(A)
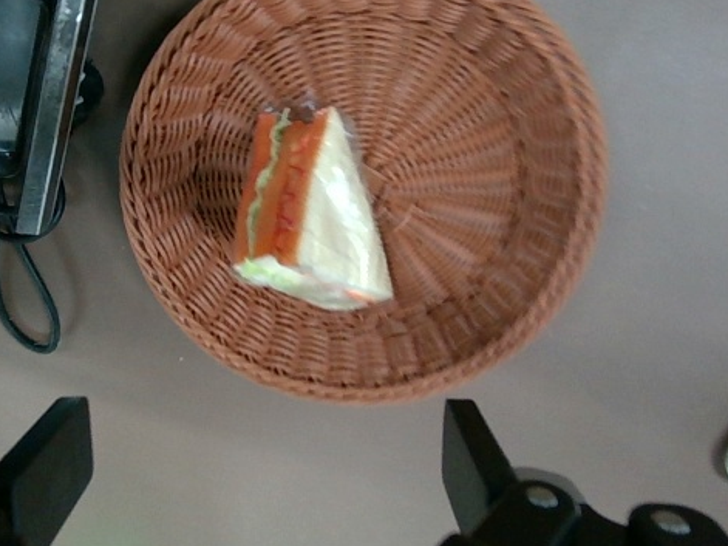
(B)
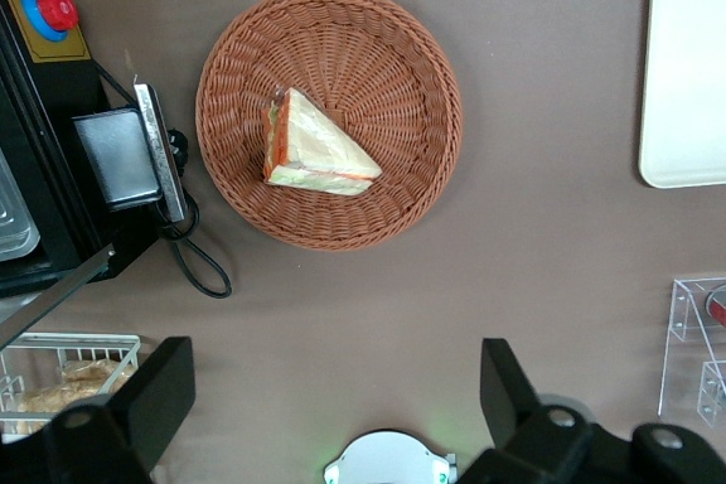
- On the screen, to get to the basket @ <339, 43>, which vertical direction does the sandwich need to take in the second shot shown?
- Up
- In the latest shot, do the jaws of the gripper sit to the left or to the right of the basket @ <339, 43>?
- Right
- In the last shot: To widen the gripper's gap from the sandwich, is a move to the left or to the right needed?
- Right
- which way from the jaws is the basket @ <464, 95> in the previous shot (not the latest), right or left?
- Right
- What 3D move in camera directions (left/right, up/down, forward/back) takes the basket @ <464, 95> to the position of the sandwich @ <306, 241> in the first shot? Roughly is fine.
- Left 0.10 meters; down 0.09 meters; back 0.08 meters
